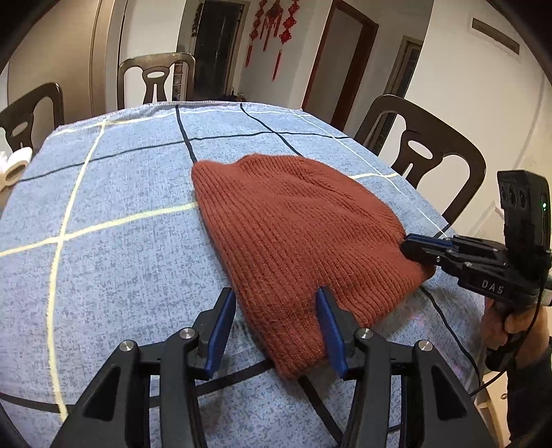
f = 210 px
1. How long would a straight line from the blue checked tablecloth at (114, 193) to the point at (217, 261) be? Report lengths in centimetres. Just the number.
15.0
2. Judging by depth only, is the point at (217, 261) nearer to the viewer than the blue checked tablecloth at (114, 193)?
yes
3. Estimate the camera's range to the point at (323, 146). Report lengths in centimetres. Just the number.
37.0
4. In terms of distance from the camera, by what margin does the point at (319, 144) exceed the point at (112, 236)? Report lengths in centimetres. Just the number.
22.3
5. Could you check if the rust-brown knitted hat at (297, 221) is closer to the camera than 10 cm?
no
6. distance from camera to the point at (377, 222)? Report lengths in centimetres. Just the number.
17.9
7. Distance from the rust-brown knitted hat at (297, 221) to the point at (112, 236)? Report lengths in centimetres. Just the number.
16.1
